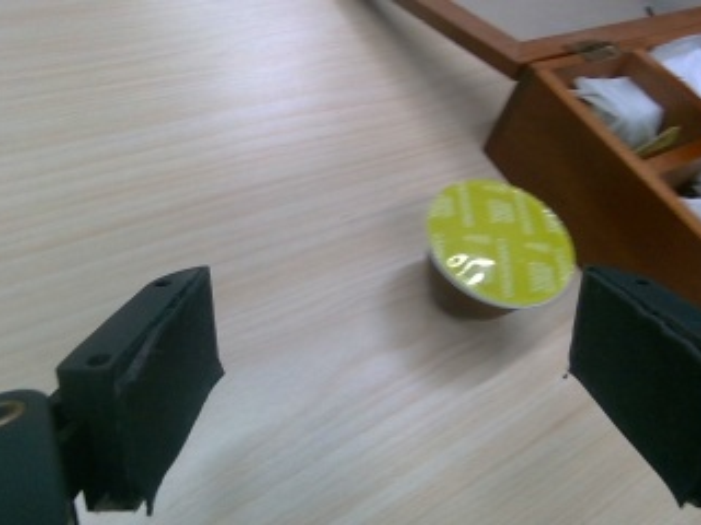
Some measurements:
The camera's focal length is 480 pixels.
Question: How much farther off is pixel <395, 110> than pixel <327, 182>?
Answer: 3.4 centimeters

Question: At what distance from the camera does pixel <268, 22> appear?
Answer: 26.7 centimeters

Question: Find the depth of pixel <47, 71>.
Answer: 21.8 centimeters

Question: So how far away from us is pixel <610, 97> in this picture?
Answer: 20.2 centimeters

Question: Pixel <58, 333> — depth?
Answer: 15.6 centimeters

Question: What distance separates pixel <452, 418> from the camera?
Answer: 16.4 centimeters

